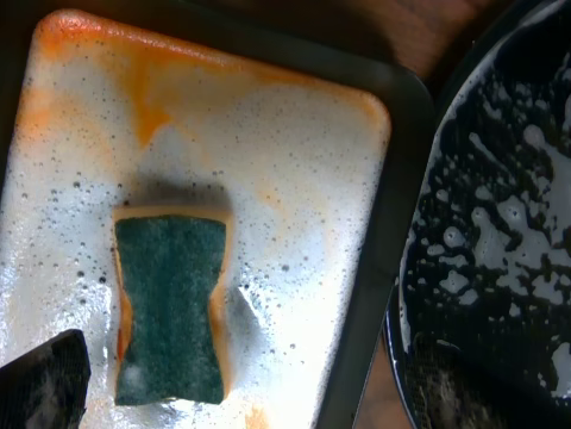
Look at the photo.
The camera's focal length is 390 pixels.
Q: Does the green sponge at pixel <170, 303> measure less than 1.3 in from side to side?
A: no
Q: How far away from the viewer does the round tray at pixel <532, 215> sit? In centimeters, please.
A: 22.1
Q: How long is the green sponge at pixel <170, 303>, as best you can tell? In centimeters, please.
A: 8.8
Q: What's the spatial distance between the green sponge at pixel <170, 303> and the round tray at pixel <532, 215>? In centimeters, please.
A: 20.9
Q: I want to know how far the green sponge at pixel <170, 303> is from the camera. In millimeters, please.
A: 170
